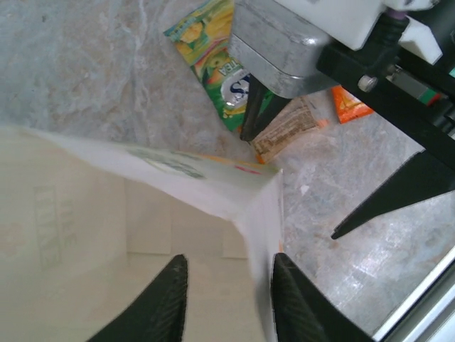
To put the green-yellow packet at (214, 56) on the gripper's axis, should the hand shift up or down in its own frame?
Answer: up
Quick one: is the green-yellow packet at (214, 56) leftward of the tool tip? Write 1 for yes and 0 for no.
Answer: 1
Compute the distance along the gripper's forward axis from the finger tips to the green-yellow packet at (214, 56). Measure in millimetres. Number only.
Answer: 287
